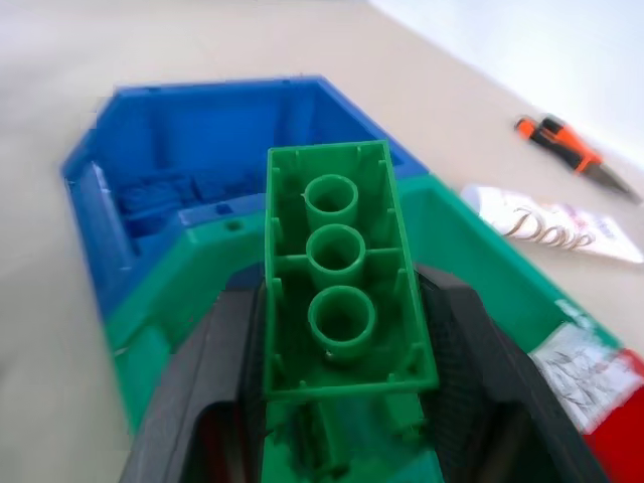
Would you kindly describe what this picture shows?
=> A gripper holds a green toy brick with its hollow underside facing the camera, above blue and green bins on a pale surface with a few other items nearby.
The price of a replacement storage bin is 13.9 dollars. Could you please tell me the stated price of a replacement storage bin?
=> 13.9 dollars
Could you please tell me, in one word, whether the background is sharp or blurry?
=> Blurry
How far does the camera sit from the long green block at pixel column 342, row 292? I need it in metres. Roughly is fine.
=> 0.08 m
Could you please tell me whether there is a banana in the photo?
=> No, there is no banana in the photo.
